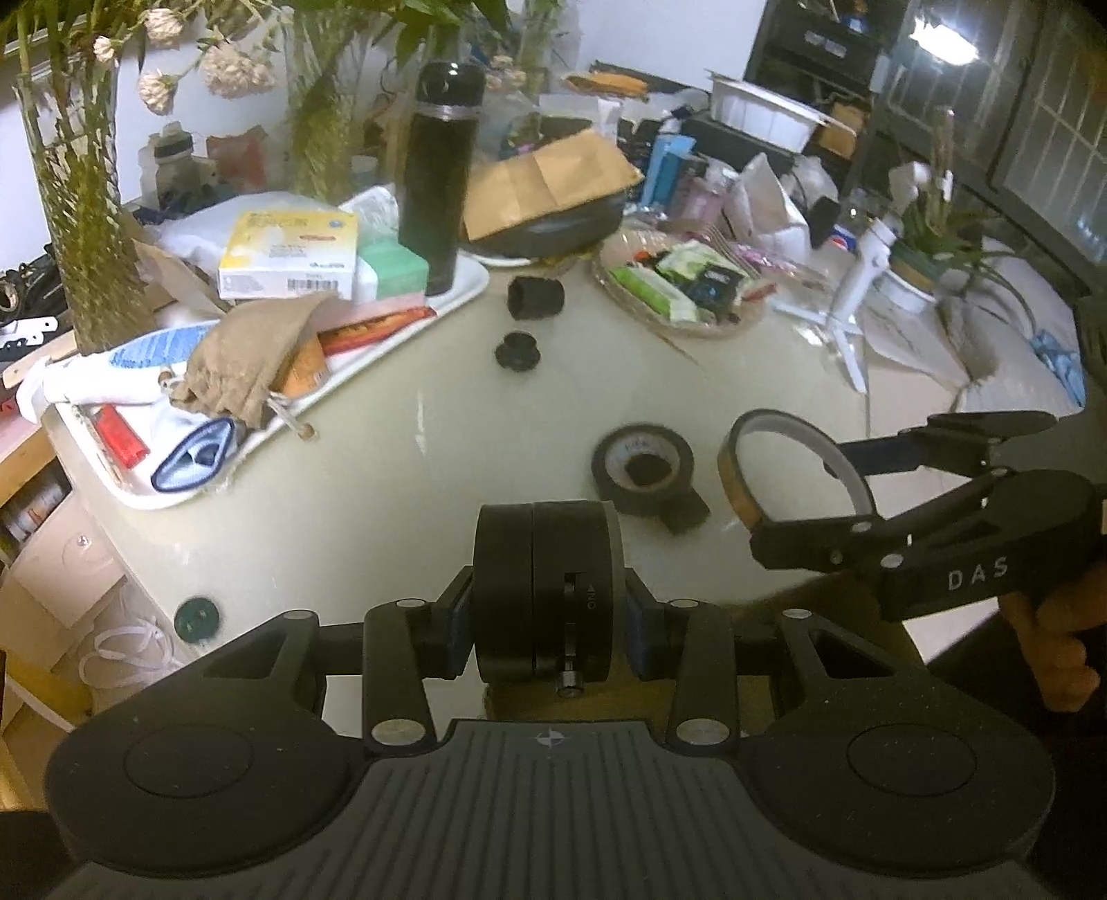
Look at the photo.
Of the black flask or the black tape roll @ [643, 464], which would a right-moving sweep hit last? the black tape roll
If the black flask tows the black tape roll behind it, which way is the pair heading in the image, right or left? left
If a waterline drawn on the image rose steadily from its bottom edge, which of the black tape roll or the black flask would it reach first? the black tape roll
With a dark bar growing down from the image's top, would the black flask stay uncovered longer than the black tape roll? no
